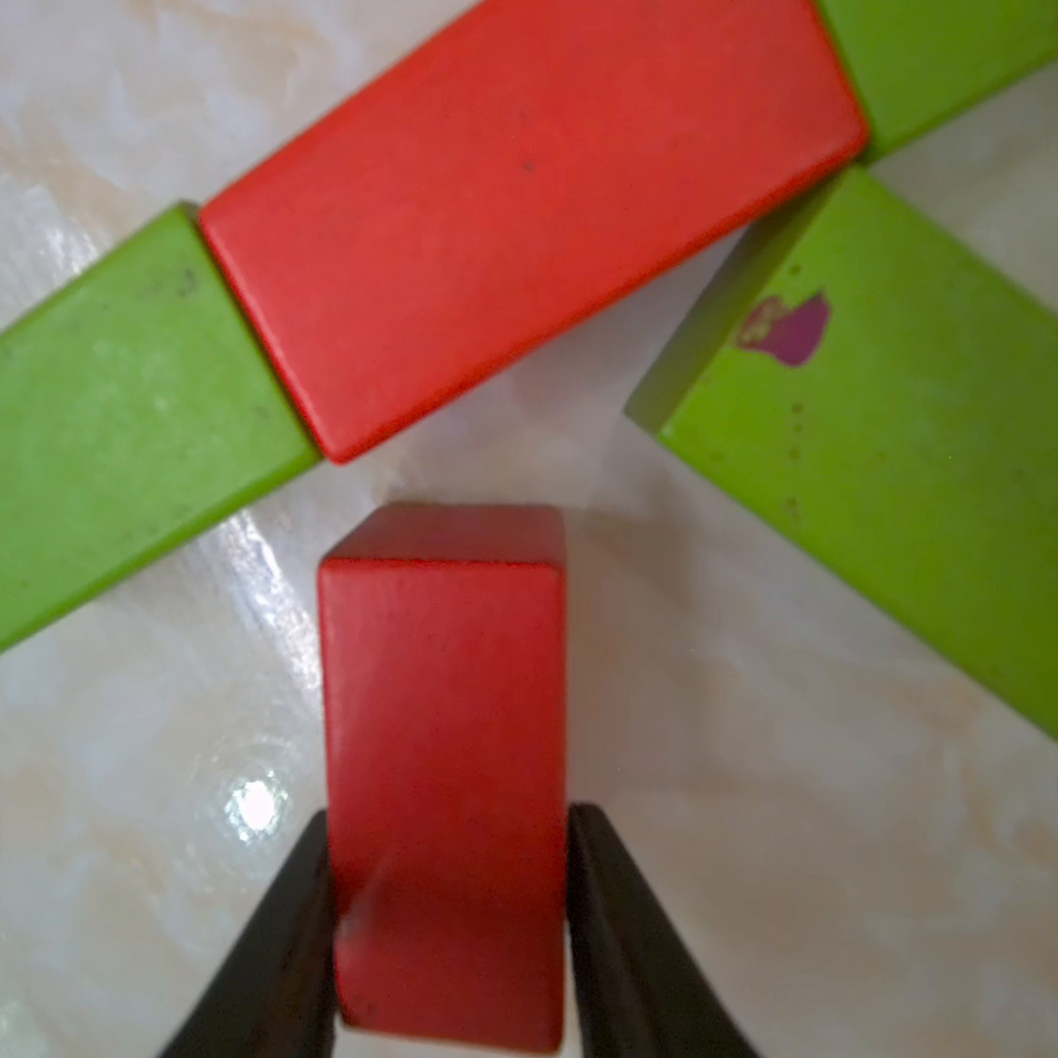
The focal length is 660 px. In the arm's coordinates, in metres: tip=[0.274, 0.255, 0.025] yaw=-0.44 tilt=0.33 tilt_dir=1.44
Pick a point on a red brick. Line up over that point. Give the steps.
Red brick: pixel (446, 720)
Where the gripper would land: (451, 849)
Offset right in the picture ≈ 0.001 m
Offset up in the picture ≈ 0.027 m
Picture right, in the arm's axes = (cos(yaw), sin(yaw)) = (cos(-0.44), sin(-0.44)) = (0.905, -0.426)
Picture up, in the arm's axes = (-sin(yaw), cos(yaw)) = (0.426, 0.905)
Move = offset right × picture right + offset up × picture up = 0.001 × (0.905, -0.426) + 0.027 × (0.426, 0.905) = (0.012, 0.024) m
Goal = tip + move = (0.274, 0.255) + (0.012, 0.024) = (0.286, 0.279) m
Distance to move = √(0.012² + 0.024²) = 0.027 m
Lined up before the move (within 0.02 m)? 0.027 ≥ 0.02, so no
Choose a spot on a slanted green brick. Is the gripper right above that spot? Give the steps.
Slanted green brick: pixel (1003, 483)
Where the gripper would land: (451, 849)
Offset right in the picture ≈ 0.055 m
Offset up in the picture ≈ 0.055 m
Picture right, in the arm's axes = (cos(yaw), sin(yaw)) = (cos(-0.44), sin(-0.44)) = (0.905, -0.426)
Picture up, in the arm's axes = (-sin(yaw), cos(yaw)) = (0.426, 0.905)
Move = offset right × picture right + offset up × picture up = 0.055 × (0.905, -0.426) + 0.055 × (0.426, 0.905) = (0.073, 0.026) m
Goal = tip + move = (0.274, 0.255) + (0.073, 0.026) = (0.347, 0.281) m
Distance to move = √(0.073² + 0.026²) = 0.077 m
Lined up (within 0.02 m)? 0.077 ≥ 0.02, so no
